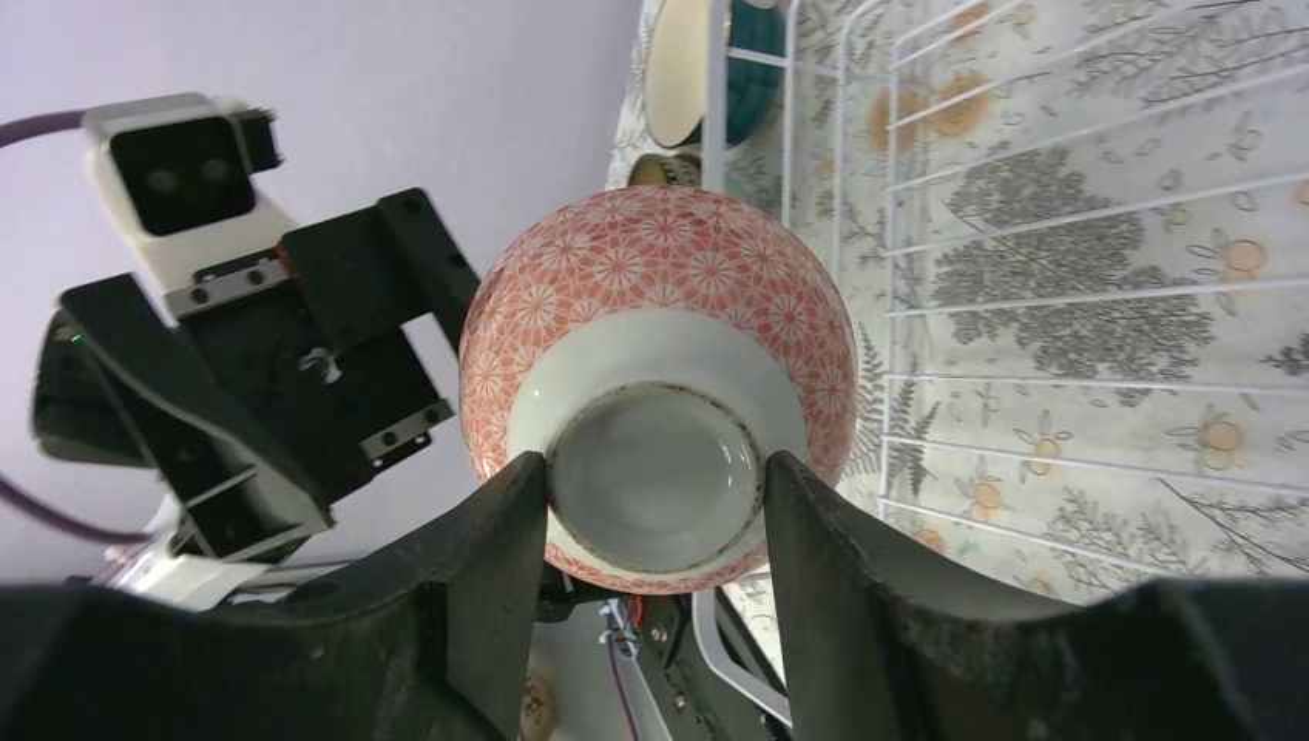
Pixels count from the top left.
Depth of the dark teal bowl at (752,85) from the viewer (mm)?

401 mm

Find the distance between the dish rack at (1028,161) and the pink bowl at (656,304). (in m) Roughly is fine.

0.22 m

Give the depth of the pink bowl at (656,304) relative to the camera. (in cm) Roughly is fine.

14 cm

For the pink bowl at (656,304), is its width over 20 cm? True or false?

False

